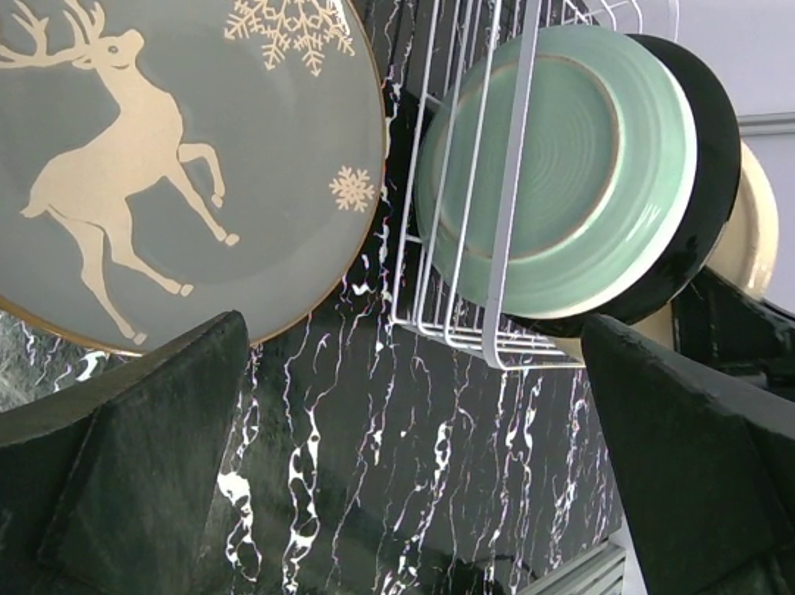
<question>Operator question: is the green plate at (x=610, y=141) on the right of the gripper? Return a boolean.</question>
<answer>true</answer>
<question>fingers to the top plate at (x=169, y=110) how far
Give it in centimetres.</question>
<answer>16.5 cm</answer>
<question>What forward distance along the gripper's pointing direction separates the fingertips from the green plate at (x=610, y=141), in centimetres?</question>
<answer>18.2 cm</answer>
